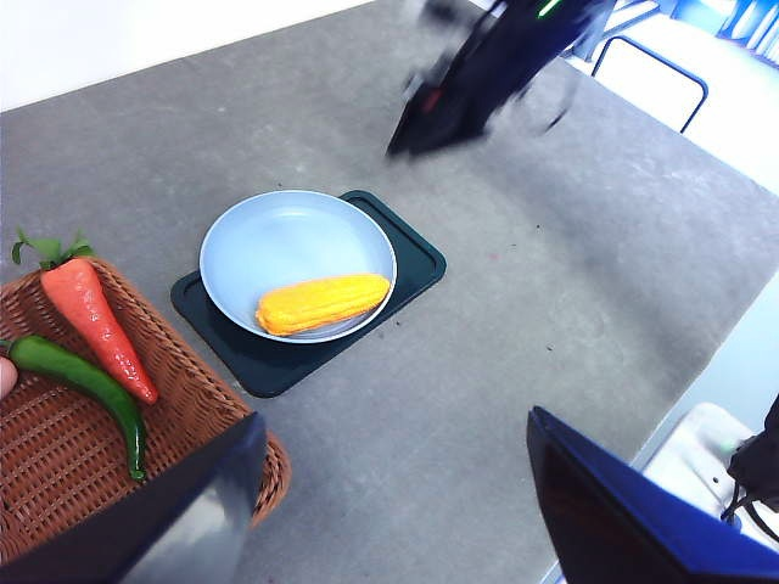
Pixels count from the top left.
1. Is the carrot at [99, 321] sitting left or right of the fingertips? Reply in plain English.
Aligning the TCP with the carrot at [99, 321] requires a shift to the left.
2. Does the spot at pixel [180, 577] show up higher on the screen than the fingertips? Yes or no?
No.
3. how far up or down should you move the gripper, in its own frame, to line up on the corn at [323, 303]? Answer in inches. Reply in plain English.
In the end effector's frame, the vertical correction needed to align with the corn at [323, 303] is 5.1 inches down.
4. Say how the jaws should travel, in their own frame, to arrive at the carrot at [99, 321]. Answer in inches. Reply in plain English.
The TCP reaches the carrot at [99, 321] after a tool-frame translation of 10.0 inches left, 4.6 inches down and 12.8 inches forward.
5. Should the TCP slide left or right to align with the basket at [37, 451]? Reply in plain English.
With respect to the fingers, the basket at [37, 451] is located on the left.
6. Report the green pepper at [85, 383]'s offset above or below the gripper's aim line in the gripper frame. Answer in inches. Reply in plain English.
The up/down move of the end effector in its own frame that lines it up with the green pepper at [85, 383] is 6.2 inches down.
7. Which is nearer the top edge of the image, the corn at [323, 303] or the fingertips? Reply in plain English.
The corn at [323, 303] is closer to the top edge than the fingertips.
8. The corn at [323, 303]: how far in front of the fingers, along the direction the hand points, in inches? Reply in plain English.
The along-axis distance from the fingertips to the corn at [323, 303] works out to 15.8 inches.
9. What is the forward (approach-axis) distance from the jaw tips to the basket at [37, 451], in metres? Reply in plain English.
Counting only the direction the gripper points, the basket at [37, 451] is ahead of the jaw tips by 0.266 metres.
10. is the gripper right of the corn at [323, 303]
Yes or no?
yes
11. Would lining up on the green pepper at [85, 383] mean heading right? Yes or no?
no
